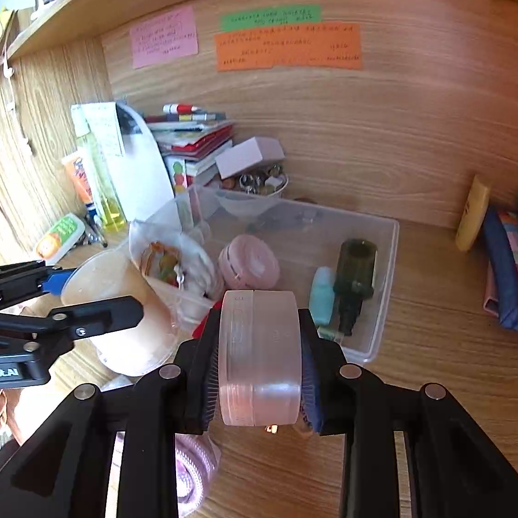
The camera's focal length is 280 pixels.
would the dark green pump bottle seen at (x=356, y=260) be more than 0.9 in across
Yes
